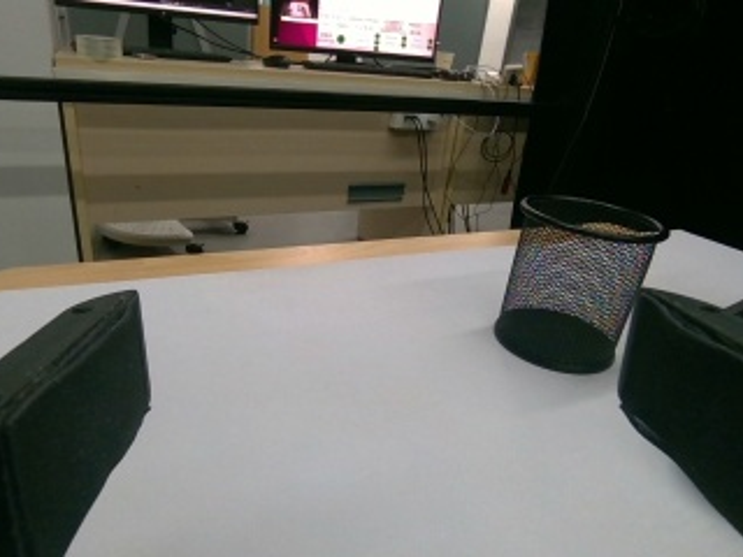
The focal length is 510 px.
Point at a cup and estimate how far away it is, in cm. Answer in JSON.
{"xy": [586, 249], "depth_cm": 29.8}
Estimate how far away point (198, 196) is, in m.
1.459
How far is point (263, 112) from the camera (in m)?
1.411
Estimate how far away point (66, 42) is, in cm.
138.8
